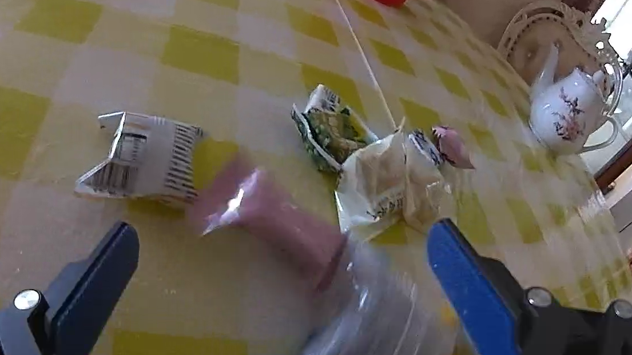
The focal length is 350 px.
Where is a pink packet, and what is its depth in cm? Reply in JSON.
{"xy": [296, 233], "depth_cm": 15.9}
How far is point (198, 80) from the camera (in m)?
0.232
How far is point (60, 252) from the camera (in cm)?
11.9
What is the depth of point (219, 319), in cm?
13.3
